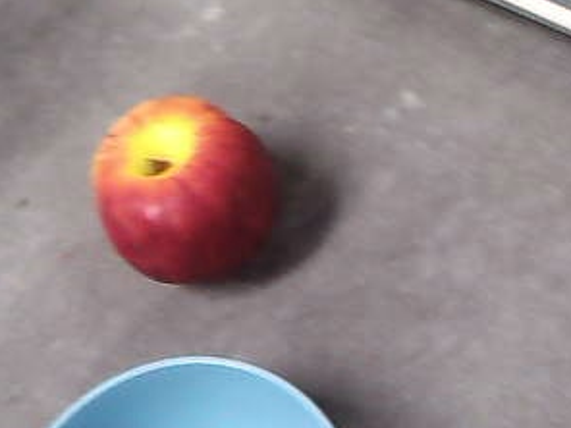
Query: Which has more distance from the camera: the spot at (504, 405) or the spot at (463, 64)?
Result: spot at (463, 64)
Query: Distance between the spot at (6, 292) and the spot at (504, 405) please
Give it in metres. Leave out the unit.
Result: 0.225
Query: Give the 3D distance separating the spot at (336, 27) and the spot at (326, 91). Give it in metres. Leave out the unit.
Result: 0.039
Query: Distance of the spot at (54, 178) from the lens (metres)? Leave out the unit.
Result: 0.425
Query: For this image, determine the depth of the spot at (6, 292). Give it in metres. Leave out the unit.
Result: 0.395
